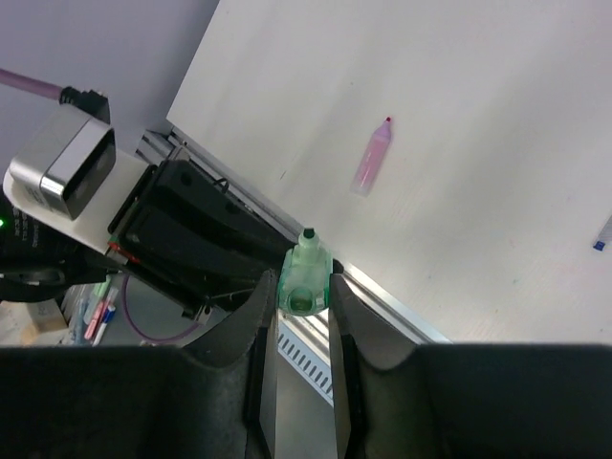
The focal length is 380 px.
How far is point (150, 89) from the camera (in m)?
0.657
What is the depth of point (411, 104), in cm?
45.7
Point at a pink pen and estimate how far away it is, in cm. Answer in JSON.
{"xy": [368, 167], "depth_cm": 47.7}
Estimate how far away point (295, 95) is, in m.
0.538
